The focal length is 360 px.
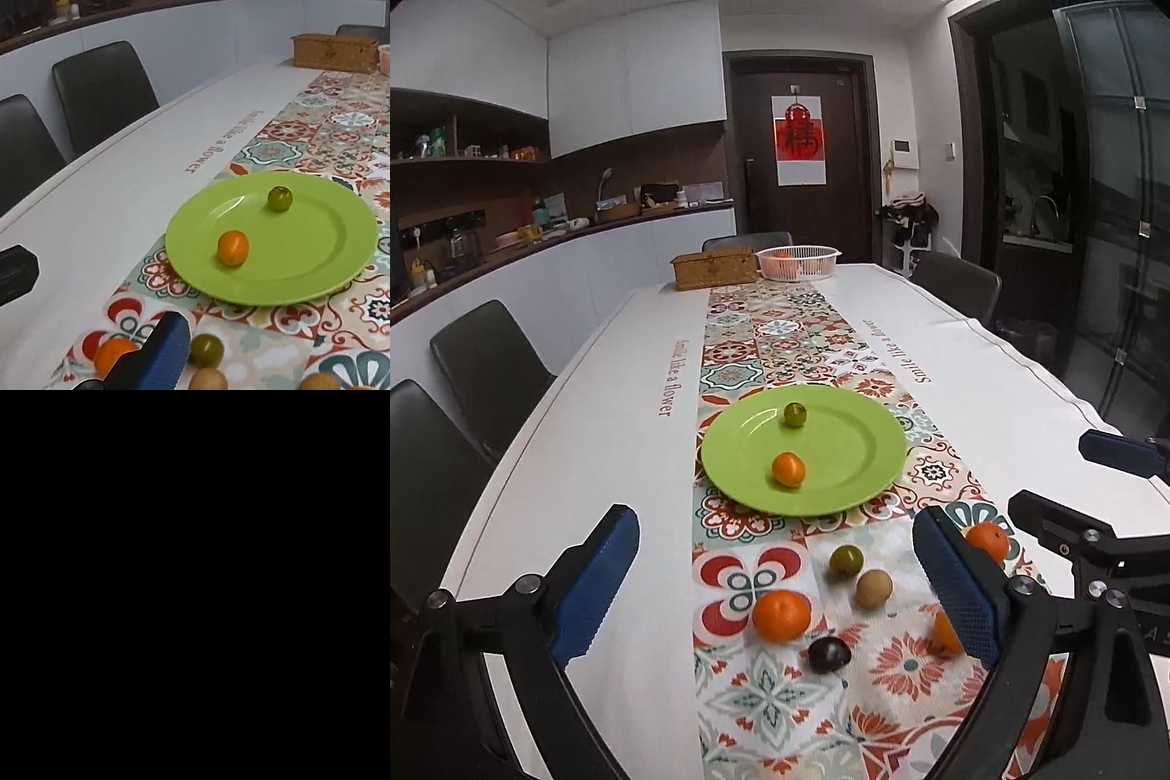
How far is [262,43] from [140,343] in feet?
6.729

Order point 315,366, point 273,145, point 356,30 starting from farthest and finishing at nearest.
1. point 356,30
2. point 273,145
3. point 315,366

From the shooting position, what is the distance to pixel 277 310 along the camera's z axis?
0.294 meters

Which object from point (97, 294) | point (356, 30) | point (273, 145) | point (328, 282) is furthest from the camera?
point (356, 30)

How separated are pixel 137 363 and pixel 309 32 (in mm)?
2097

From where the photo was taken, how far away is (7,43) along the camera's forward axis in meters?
0.930

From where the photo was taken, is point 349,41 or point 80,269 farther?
point 349,41

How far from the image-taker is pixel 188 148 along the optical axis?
619 millimetres

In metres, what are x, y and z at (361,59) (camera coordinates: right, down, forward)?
(0.464, -0.407, 0.935)

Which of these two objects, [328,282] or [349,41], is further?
[349,41]

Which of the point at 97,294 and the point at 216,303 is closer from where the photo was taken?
the point at 216,303

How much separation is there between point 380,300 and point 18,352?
344 mm

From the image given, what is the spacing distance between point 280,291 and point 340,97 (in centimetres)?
61.7

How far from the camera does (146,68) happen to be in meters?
1.481

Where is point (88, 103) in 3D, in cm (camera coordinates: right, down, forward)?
(-36.2, -29.4, 114.2)

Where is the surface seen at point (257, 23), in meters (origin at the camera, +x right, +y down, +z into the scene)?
(0.314, -1.015, 1.974)

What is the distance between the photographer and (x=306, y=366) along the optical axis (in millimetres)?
243

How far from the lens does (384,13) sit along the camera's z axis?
158.4cm

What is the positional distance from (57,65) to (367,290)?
1.109m

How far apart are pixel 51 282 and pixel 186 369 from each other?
19.8 centimetres

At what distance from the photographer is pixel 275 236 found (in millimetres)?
373

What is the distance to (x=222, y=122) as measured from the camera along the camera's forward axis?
0.704m

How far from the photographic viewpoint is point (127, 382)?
83mm
